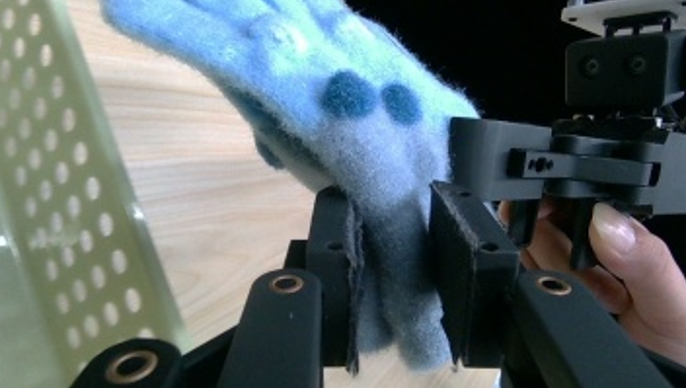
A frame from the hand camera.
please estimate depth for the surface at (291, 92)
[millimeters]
~97 millimeters.

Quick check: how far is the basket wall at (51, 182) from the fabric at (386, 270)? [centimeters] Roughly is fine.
~15 centimeters.

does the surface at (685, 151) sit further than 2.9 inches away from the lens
Yes.

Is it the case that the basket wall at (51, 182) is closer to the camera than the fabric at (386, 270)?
No.

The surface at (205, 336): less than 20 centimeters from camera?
No.

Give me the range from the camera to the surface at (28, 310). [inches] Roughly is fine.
~7 inches.

